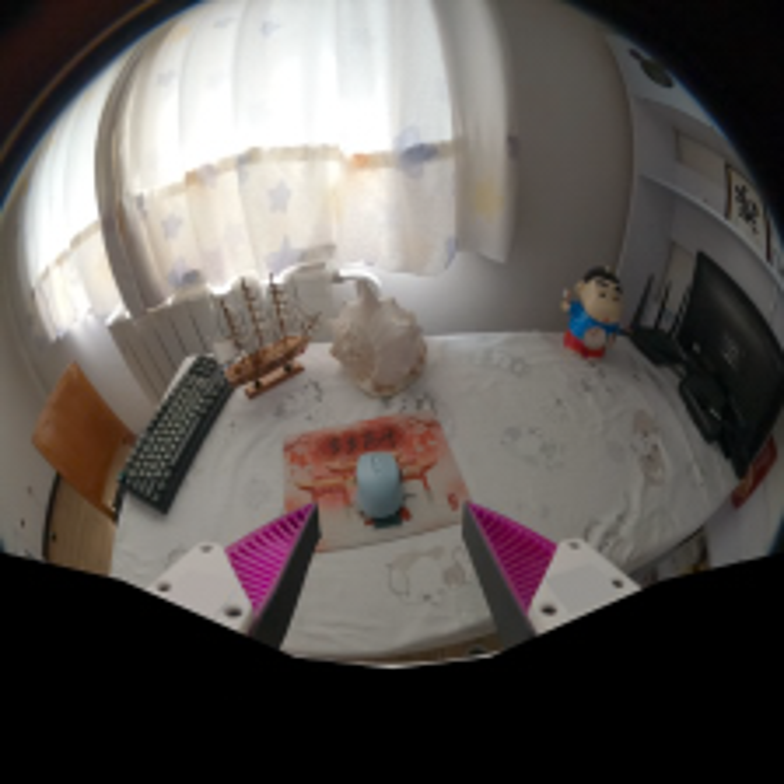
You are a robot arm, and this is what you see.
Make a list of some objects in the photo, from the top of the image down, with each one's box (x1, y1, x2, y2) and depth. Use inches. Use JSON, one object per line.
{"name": "cartoon boy figurine", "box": [560, 266, 623, 357], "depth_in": 22.5}
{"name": "wooden model ship", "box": [217, 273, 318, 399], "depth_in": 21.2}
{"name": "large white seashell", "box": [329, 280, 427, 396], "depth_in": 20.3}
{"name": "black computer keyboard", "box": [119, 357, 234, 511], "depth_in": 16.1}
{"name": "red mouse pad", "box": [284, 413, 469, 553], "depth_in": 17.8}
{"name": "light blue computer mouse", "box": [357, 452, 402, 522], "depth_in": 15.1}

